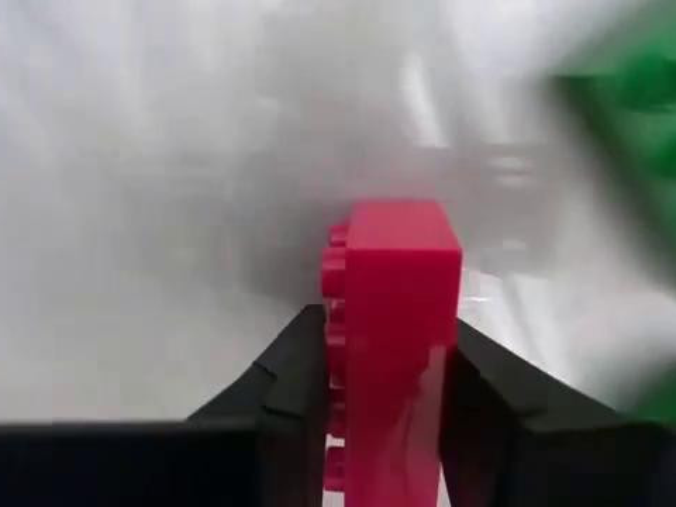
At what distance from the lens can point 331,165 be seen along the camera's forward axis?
0.340 feet

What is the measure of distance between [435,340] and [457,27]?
0.064 m

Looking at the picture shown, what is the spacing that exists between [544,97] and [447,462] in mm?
78

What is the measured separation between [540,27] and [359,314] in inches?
2.79

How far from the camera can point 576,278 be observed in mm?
114

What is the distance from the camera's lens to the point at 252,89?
0.321ft

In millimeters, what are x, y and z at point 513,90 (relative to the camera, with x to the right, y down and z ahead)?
(38, -35, 100)

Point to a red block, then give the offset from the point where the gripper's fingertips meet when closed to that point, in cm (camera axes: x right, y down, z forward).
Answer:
(400, 268), offset (0.4, -1.7, -3.3)

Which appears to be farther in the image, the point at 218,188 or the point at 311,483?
the point at 218,188

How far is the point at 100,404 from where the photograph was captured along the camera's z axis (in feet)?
0.402

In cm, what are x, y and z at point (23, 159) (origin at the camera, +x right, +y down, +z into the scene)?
(-7.2, -2.1, 10.1)

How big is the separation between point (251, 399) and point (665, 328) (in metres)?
0.112

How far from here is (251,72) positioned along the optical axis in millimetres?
97

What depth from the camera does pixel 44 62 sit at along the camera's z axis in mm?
95

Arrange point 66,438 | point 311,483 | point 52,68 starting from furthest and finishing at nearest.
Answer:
1. point 52,68
2. point 311,483
3. point 66,438

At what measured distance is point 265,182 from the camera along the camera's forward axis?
104 millimetres

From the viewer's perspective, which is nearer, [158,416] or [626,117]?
[626,117]

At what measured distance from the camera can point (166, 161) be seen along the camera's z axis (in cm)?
10.2
